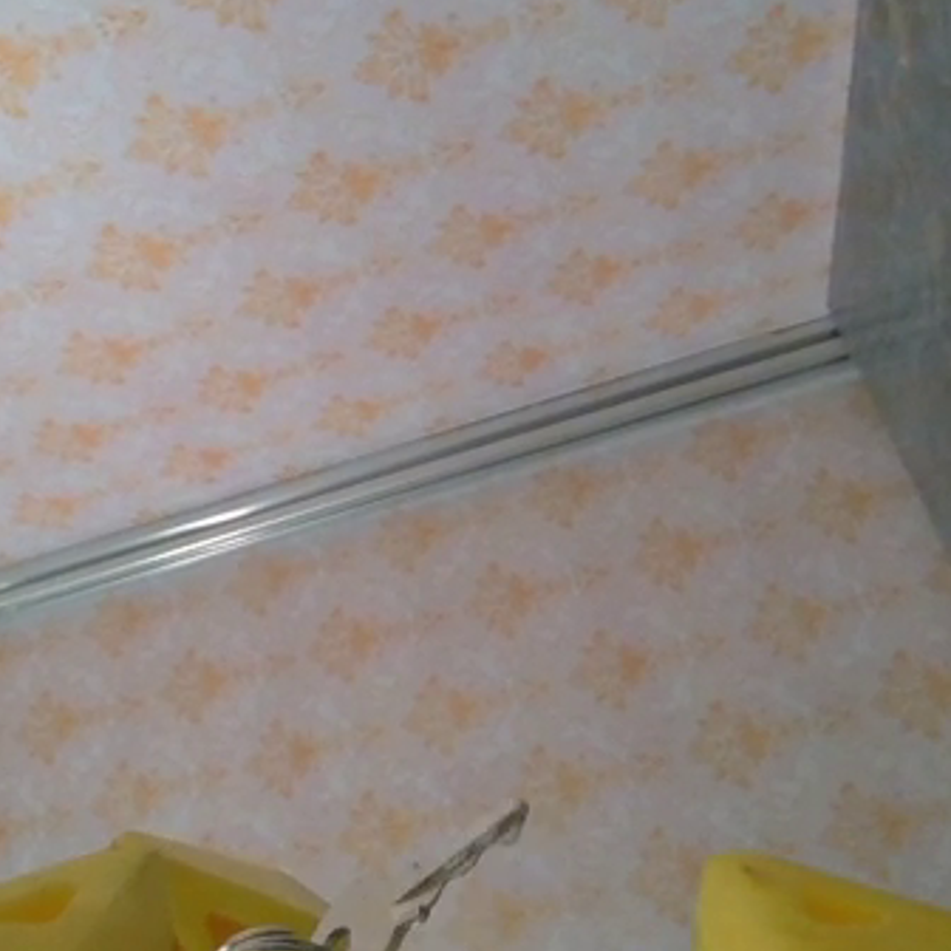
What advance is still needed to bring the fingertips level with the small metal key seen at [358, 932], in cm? 3.3
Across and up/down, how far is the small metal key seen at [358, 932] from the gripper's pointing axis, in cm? left by 1.0; down by 4.1
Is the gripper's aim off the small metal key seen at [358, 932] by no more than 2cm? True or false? False.
